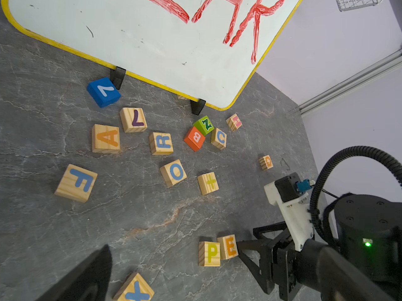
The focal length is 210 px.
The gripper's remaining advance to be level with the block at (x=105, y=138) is 0.177m.
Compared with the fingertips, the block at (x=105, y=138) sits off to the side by 0.129m to the left.
